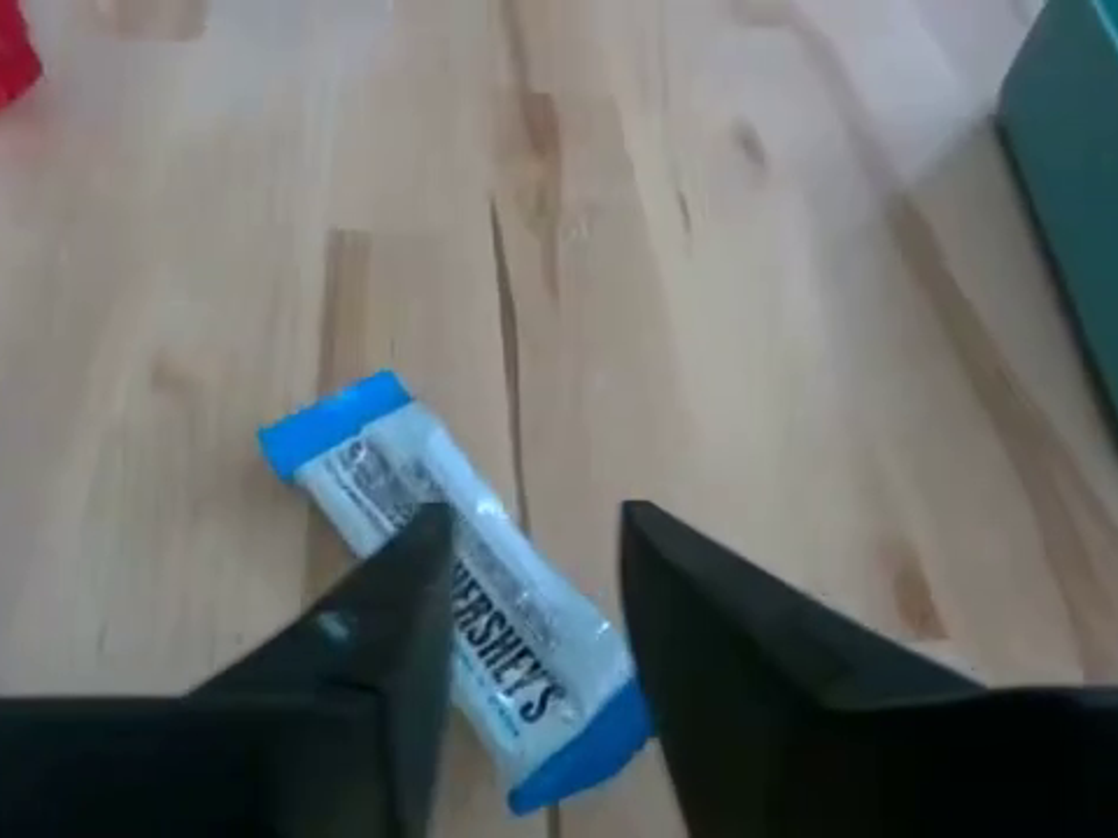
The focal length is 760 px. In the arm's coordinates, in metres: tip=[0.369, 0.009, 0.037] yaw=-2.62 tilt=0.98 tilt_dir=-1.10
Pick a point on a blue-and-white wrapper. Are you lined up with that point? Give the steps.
Blue-and-white wrapper: at (506, 597)
Going straight down, the gripper lands at: (541, 586)
Offset right in the picture ~ -0.005 m
Offset up in the picture ~ -0.001 m
Picture right, in the arm's axes = (cos(yaw), sin(yaw)) = (cos(-2.62), sin(-2.62)) = (-0.867, -0.498)
Picture up, in the arm's axes = (-sin(yaw), cos(yaw)) = (0.498, -0.867)
Move = offset right * picture right + offset up * picture up = -0.005 * (-0.867, -0.498) + (-0.001) * (0.498, -0.867) = (0.004, 0.003) m
Goal = tip + move = (0.369, 0.009) + (0.004, 0.003) = (0.373, 0.012) m
Length of the move = sqrt(0.004**2 + 0.003**2) = 0.005 m
Lined up (within 0.02 m)? 0.005 < 0.02, so yes
